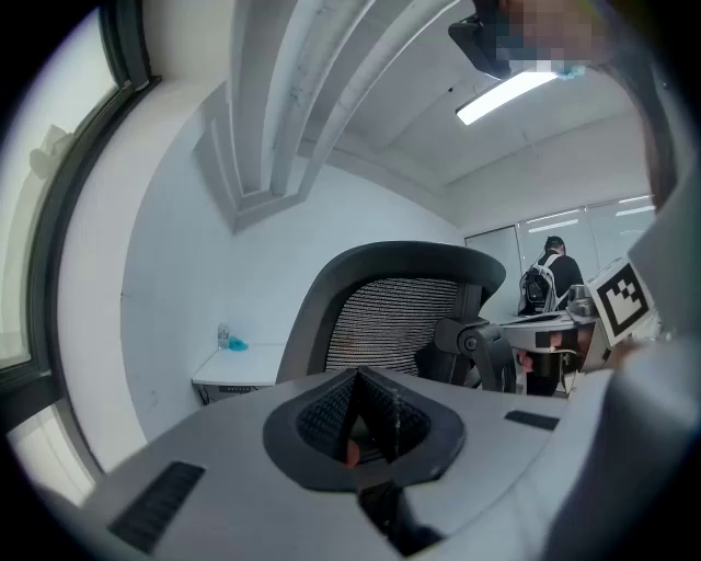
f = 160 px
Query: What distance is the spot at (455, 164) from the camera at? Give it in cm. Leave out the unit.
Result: 194.4
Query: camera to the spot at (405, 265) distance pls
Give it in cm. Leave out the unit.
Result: 12.2
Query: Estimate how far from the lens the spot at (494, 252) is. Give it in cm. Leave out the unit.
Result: 205.0
